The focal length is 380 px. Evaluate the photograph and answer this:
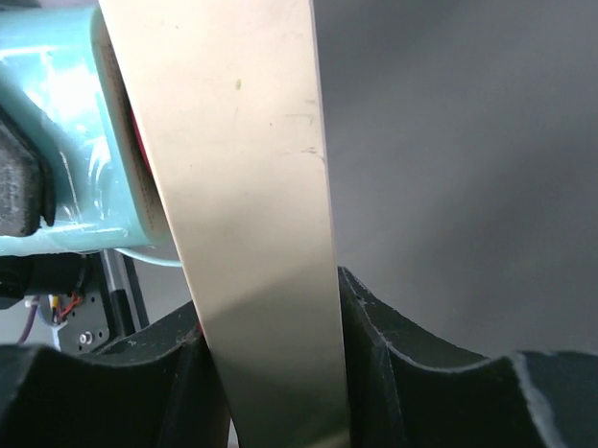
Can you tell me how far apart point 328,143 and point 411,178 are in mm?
70

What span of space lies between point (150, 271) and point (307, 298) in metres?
0.34

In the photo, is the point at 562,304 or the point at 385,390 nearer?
the point at 385,390

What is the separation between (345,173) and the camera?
10.91 inches

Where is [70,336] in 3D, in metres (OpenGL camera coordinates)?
(-0.261, -0.128, -0.425)

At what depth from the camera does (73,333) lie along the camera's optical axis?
422mm

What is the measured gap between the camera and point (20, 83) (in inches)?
3.03

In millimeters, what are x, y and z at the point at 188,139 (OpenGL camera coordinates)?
(-20, 15, -67)

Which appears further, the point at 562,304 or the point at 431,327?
the point at 431,327

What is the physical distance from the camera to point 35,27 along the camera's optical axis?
0.08 meters

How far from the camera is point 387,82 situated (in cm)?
26.7

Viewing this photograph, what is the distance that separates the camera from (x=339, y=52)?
29.0 cm

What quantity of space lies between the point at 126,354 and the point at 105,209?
0.109ft

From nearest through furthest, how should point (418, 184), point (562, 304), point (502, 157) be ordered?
point (562, 304) → point (502, 157) → point (418, 184)

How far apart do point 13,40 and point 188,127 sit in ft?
0.15

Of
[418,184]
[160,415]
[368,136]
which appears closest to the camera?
[160,415]

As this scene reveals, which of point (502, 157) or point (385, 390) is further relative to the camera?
point (502, 157)

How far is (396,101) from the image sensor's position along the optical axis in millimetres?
262

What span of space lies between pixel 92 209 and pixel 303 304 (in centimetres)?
5.3

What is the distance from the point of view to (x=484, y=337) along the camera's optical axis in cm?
22.0

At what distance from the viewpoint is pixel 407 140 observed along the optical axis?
25.6 centimetres

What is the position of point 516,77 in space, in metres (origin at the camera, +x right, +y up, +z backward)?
(0.132, 0.089, -0.225)

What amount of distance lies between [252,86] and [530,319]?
215 mm
